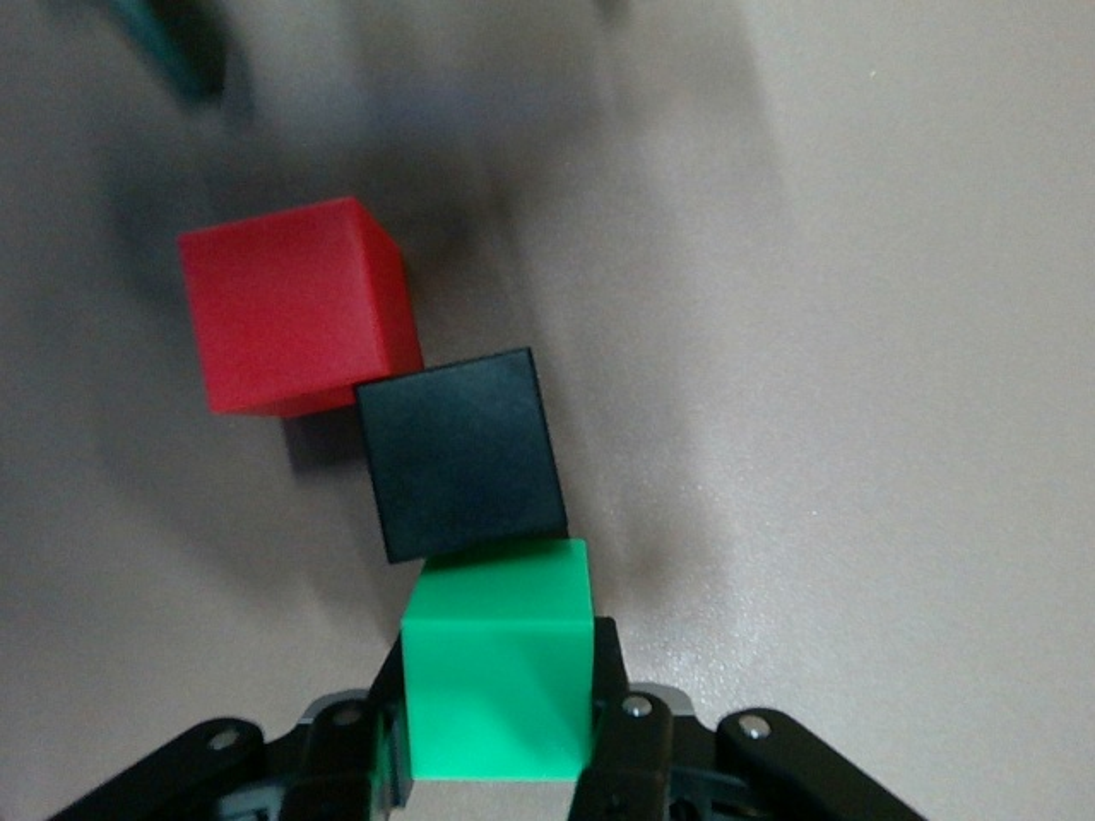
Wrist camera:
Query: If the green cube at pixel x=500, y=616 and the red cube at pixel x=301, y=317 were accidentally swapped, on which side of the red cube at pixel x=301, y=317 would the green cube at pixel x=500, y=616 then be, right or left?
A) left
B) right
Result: A
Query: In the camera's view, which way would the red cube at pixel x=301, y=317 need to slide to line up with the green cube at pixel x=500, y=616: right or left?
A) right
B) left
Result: A
